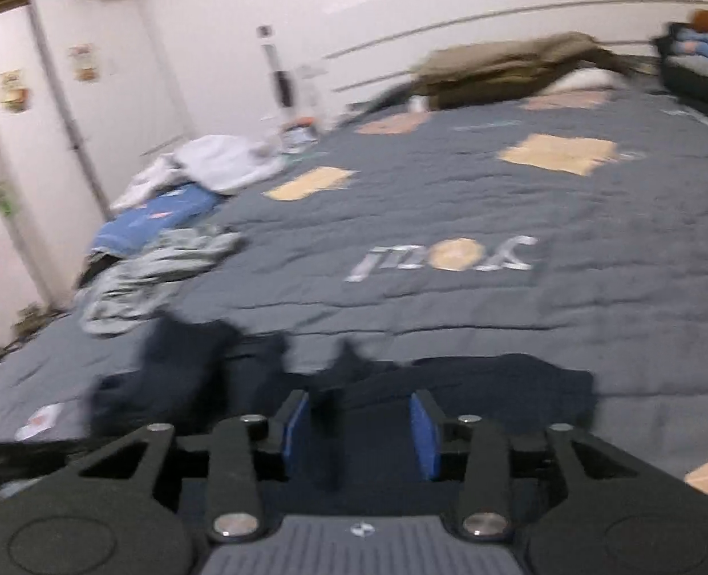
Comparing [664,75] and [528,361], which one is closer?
[528,361]

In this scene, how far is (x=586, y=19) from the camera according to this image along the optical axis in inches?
45.41

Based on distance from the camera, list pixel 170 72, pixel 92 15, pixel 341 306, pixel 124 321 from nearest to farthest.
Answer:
pixel 341 306, pixel 124 321, pixel 92 15, pixel 170 72

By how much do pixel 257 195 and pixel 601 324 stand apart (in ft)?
2.935

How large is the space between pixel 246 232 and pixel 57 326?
44.2 cm

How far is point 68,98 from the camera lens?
1704 mm

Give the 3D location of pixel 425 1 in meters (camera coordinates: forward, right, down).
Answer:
(1.409, 0.281, -1.156)

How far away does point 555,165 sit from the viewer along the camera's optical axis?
0.627m

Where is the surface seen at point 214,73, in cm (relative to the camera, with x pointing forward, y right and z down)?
(211.9, -79.9, -123.2)

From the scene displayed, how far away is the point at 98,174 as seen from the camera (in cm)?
192.6

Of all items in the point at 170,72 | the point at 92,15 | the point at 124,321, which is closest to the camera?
the point at 124,321

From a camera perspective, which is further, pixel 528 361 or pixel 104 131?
pixel 104 131

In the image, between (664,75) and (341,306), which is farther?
(664,75)

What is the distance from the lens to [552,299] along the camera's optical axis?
347mm

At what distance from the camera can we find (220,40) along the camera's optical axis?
198.1 centimetres

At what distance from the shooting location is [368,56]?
165.8 centimetres

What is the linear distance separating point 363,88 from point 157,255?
1.428 m

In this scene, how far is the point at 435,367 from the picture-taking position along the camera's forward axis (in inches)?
10.88

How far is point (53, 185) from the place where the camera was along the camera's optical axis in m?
1.709

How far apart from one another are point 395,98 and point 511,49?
0.539 metres

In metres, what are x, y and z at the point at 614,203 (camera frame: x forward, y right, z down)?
(0.452, 0.325, -0.107)

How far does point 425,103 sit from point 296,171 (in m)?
0.551

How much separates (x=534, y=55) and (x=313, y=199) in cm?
92.2
